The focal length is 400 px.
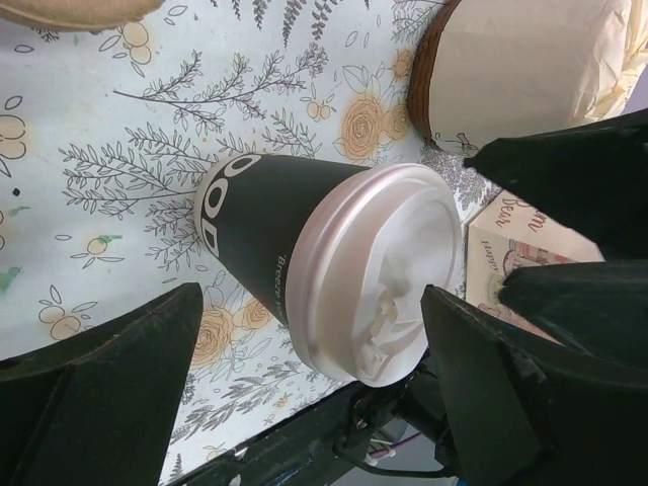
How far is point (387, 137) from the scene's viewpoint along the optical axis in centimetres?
29.3

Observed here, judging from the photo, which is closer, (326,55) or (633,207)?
(633,207)

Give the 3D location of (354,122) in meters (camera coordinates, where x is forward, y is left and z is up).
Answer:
(0.265, -0.026, 0.083)

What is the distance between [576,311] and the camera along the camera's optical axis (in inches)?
4.33

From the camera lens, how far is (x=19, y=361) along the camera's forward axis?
0.248ft

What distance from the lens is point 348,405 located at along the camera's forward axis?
397mm

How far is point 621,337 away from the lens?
112mm

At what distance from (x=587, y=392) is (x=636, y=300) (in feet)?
0.202

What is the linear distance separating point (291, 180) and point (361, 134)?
134 mm

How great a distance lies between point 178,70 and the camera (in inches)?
7.06

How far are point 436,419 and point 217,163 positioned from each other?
0.352m

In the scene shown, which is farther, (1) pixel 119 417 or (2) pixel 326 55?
(2) pixel 326 55

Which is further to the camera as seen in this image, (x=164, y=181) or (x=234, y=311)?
(x=234, y=311)

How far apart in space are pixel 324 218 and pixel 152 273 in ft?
0.394

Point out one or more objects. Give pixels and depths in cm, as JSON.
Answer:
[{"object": "lid", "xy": [385, 274], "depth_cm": 13.6}, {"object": "coffee", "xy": [254, 233], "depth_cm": 15.7}]

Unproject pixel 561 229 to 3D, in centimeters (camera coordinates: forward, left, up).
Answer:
(38.8, -24.2, 1.7)

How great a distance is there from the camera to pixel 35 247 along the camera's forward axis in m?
0.165

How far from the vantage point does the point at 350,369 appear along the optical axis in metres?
0.137
